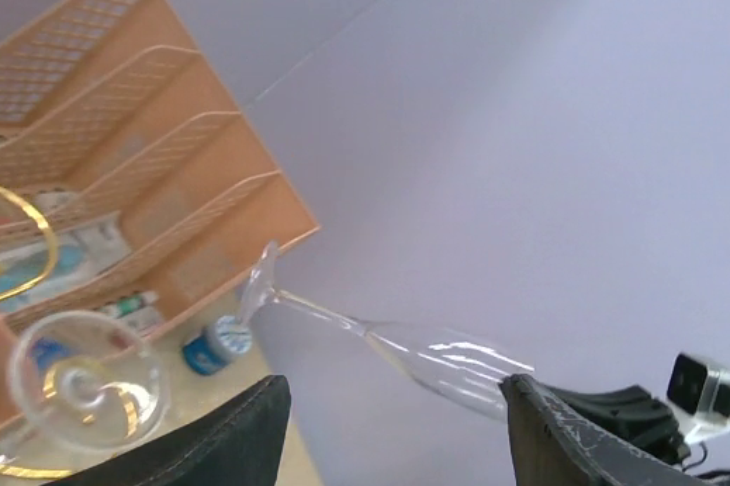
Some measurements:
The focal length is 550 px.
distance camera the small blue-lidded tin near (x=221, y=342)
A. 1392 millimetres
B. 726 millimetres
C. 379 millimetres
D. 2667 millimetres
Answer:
B
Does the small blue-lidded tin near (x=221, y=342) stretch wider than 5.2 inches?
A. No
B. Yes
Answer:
A
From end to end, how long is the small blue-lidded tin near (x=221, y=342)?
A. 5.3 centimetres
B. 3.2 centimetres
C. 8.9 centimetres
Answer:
C
